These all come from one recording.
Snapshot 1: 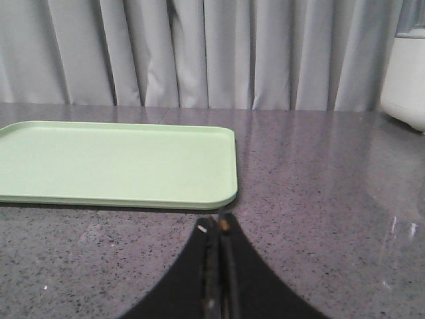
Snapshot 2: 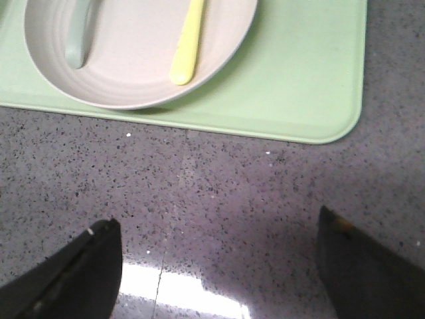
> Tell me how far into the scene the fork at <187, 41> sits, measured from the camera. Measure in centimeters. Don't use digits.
thirty-one centimetres
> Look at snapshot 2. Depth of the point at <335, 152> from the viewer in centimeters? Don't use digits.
twenty-seven centimetres
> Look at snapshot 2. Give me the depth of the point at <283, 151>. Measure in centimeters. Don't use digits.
twenty-seven centimetres
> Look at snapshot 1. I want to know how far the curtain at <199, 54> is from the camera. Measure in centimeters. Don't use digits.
seventy-two centimetres
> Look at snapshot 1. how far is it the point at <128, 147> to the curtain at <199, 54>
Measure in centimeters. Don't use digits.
thirty-two centimetres
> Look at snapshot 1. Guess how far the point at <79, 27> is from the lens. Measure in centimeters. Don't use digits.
seventy centimetres
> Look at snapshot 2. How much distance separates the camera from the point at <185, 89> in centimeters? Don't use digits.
twenty-eight centimetres
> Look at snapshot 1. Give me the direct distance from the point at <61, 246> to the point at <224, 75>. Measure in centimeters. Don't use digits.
fifty-four centimetres
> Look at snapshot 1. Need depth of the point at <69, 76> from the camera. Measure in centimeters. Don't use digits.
seventy-five centimetres
